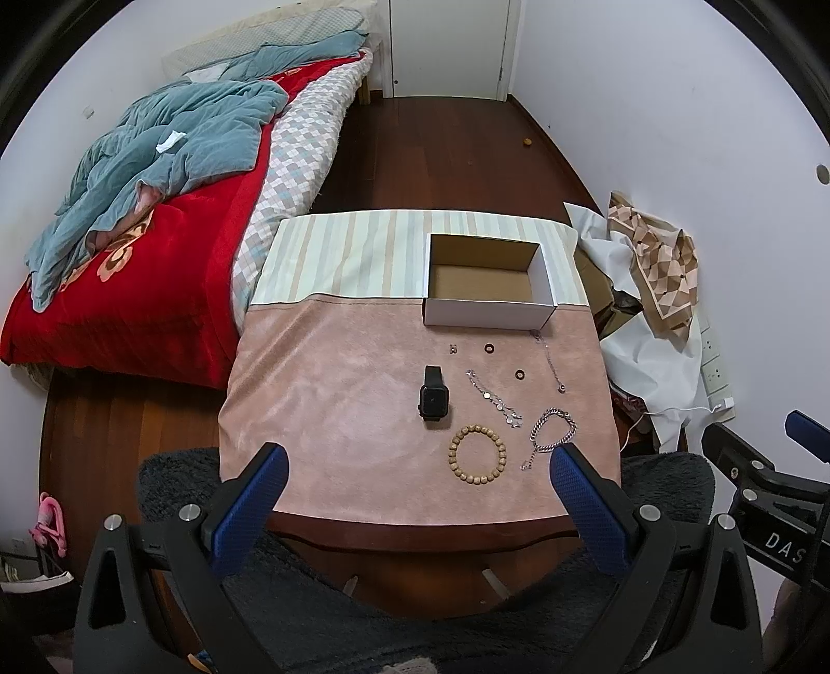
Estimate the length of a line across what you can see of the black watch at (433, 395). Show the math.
Real size ≈ 7.2 cm
Endpoints: (433, 365), (433, 421)
Size in pixels = 421 − 365 = 56 px
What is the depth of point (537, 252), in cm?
46.2
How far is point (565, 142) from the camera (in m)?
1.29
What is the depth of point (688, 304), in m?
0.63
